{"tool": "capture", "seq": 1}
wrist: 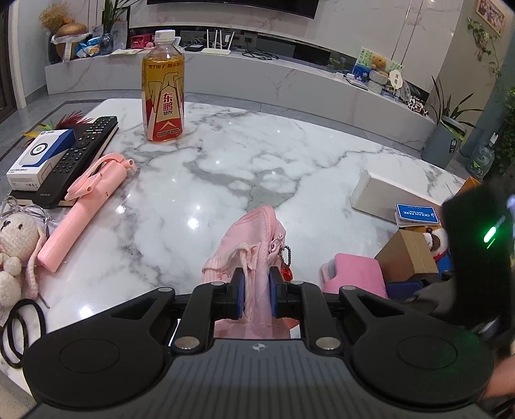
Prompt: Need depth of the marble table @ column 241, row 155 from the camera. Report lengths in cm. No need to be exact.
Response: 35 cm.

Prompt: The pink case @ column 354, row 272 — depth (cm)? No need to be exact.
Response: 22 cm.

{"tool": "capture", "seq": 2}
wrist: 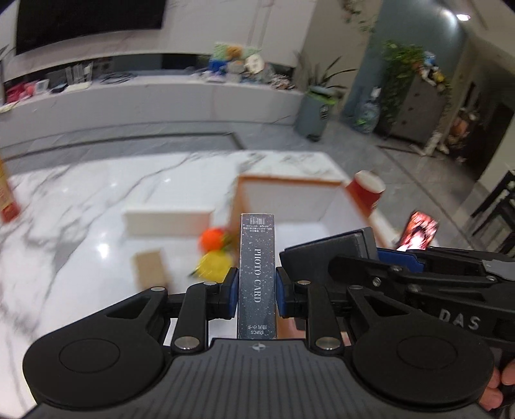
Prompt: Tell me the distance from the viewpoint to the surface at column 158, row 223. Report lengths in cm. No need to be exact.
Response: 37 cm.

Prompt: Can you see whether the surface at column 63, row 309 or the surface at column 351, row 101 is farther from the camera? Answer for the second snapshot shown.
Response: The surface at column 351, row 101.

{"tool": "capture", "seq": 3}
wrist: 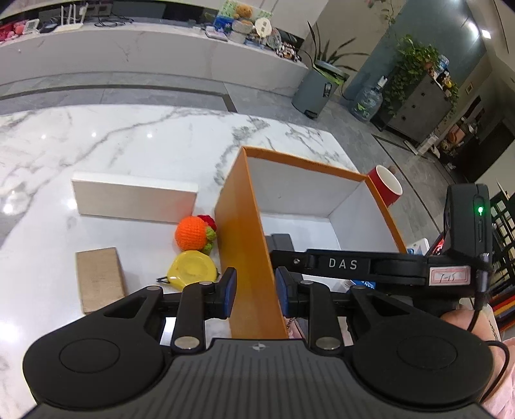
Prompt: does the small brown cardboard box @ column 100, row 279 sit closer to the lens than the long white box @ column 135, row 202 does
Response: Yes.

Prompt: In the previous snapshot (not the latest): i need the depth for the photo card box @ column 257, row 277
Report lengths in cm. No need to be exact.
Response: 13 cm.

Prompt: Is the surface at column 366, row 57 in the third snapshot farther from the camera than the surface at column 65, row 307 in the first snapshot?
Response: Yes.

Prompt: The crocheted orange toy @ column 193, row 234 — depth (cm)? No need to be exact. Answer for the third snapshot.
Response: 25 cm.

